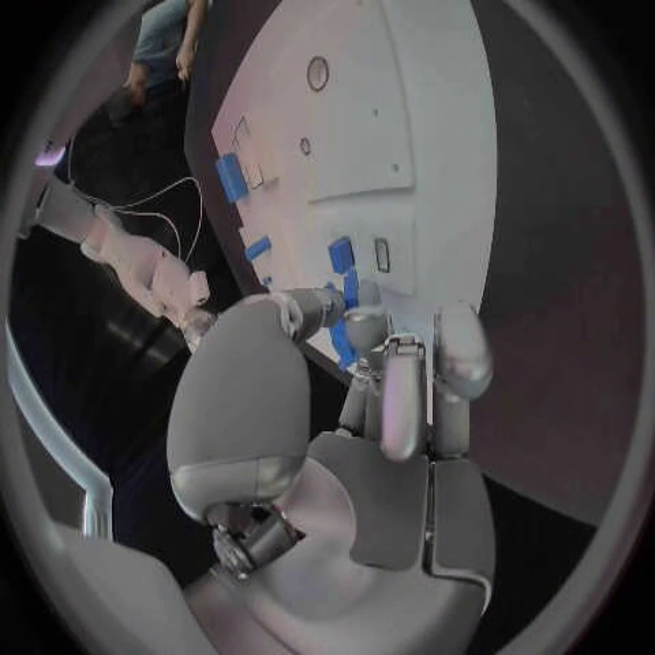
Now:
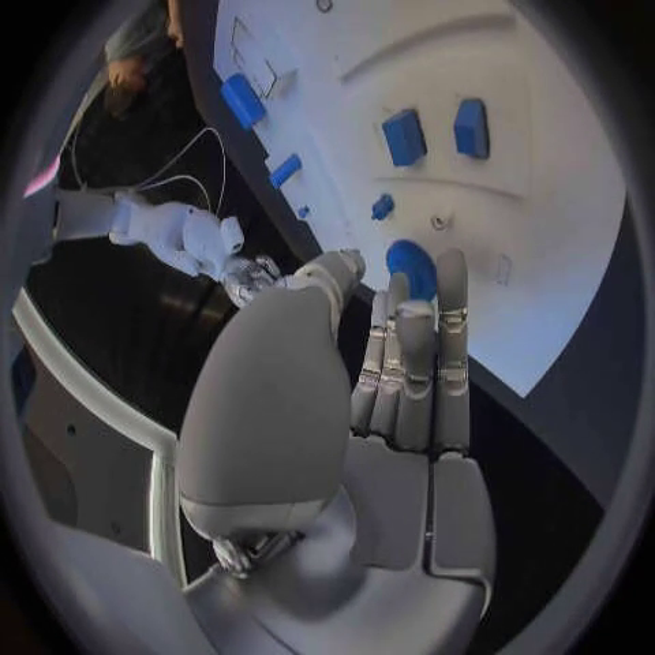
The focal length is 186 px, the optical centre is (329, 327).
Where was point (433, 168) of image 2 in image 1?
[358, 273]
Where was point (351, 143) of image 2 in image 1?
[309, 245]
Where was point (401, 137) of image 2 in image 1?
[340, 254]
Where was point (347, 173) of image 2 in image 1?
[304, 264]
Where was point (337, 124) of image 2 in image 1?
[302, 230]
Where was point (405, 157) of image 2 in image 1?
[341, 267]
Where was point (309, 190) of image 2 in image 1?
[273, 266]
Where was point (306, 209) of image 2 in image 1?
[269, 278]
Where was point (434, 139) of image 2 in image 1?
[359, 258]
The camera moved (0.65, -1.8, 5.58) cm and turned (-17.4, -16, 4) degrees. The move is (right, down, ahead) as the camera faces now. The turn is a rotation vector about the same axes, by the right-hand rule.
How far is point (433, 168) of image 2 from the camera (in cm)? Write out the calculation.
In image 1: (358, 273)
Lens distortion: too large to triangulate
Depth by eye ≈ 8.2 cm
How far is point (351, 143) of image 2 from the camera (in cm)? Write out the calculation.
In image 1: (309, 245)
Lens distortion: too large to triangulate
Depth by eye ≈ 12.3 cm
